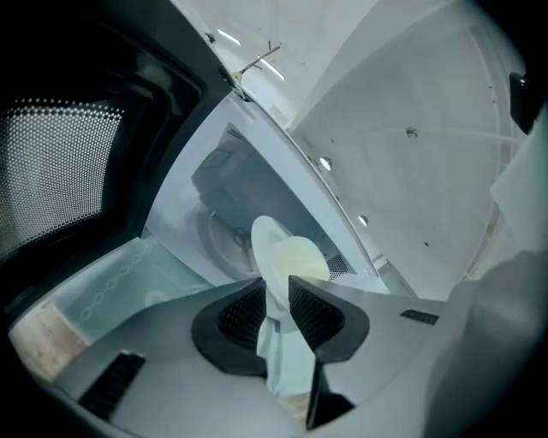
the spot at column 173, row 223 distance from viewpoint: 16.9 cm.
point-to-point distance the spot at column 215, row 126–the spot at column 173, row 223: 15.4 cm.
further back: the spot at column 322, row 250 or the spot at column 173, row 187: The spot at column 322, row 250.
